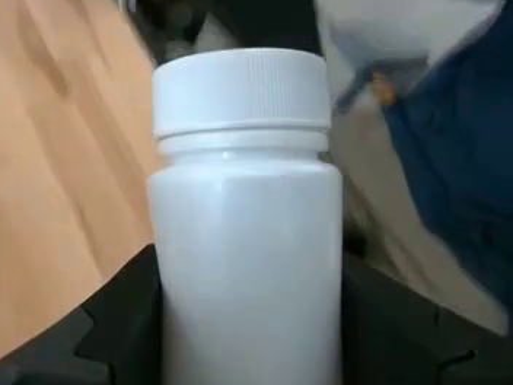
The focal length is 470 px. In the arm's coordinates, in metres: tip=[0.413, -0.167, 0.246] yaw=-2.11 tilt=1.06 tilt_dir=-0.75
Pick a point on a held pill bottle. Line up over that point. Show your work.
Held pill bottle: pixel (245, 254)
Where the gripper would land: (245, 267)
Offset right in the picture ≈ -0.012 m
Offset up in the picture ≈ -0.013 m (measured parallel to the ground, though from here the point appears above the landing spot)
Picture right, in the arm's axes = (cos(yaw), sin(yaw)) = (cos(-2.11), sin(-2.11)) = (-0.513, -0.858)
Picture up, in the arm's axes = (-sin(yaw), cos(yaw)) = (0.858, -0.513)
Move = offset right × picture right + offset up × picture up = -0.012 × (-0.513, -0.858) + (-0.013) × (0.858, -0.513) = (-0.005, 0.017) m
New position = tip + move = (0.413, -0.167) + (-0.005, 0.017) = (0.408, -0.150) m
Length of the move = √((-0.005)² + 0.017²) = 0.018 m
Lined up already (within 0.02 m)? 0.018 < 0.02, so yes
